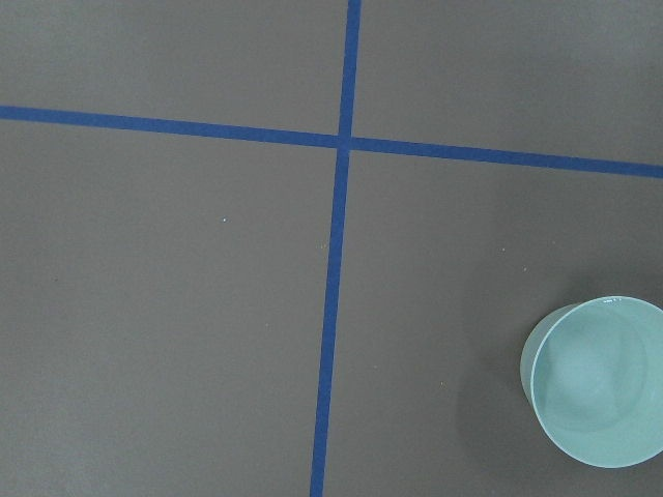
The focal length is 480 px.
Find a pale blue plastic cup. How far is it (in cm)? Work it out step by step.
Pixel: (593, 354)
Endpoints: (591, 300), (591, 464)
Apparent size = 464 - 300 = 164 px
Real size ≈ 12.1 cm
Distance from the camera = focal length × real size / apparent size = 480 × 12.1 / 164 = 35.4 cm
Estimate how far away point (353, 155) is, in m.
0.373
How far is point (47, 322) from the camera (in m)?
0.366
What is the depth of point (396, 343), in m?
0.377
